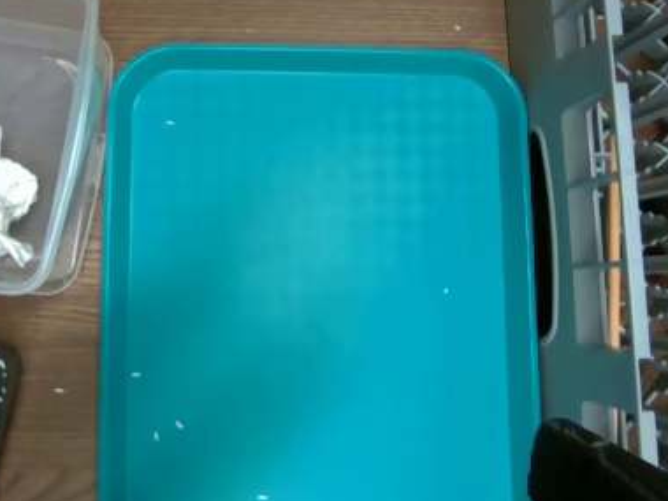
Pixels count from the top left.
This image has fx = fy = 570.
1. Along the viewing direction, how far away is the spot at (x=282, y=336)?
About 40.5 centimeters.
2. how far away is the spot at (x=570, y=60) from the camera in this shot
About 39.4 centimeters.
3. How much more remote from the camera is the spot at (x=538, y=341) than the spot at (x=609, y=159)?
About 5.7 centimeters.
